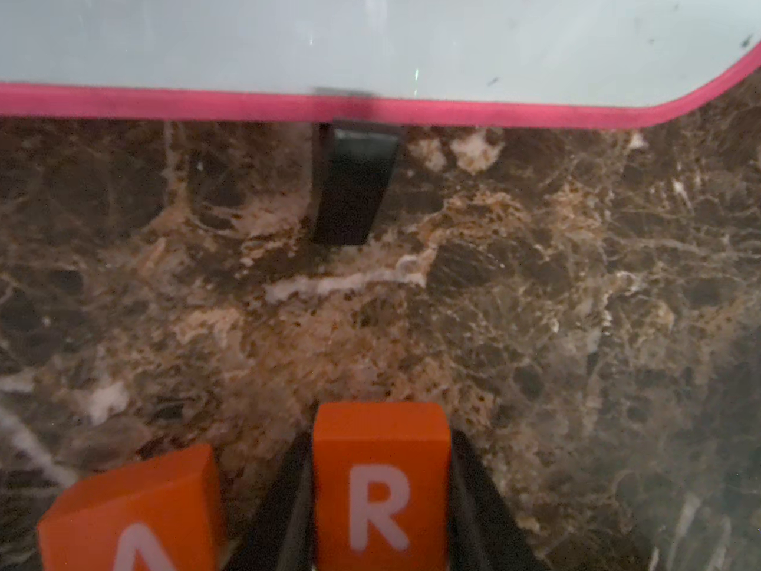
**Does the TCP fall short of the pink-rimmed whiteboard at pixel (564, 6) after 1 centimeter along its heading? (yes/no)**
yes

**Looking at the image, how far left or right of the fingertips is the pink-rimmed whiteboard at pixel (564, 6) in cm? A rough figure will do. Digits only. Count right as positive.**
+4

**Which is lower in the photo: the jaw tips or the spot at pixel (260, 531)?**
the spot at pixel (260, 531)

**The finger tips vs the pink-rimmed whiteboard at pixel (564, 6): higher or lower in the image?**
lower

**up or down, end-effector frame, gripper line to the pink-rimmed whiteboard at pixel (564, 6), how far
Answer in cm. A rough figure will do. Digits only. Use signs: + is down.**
-9

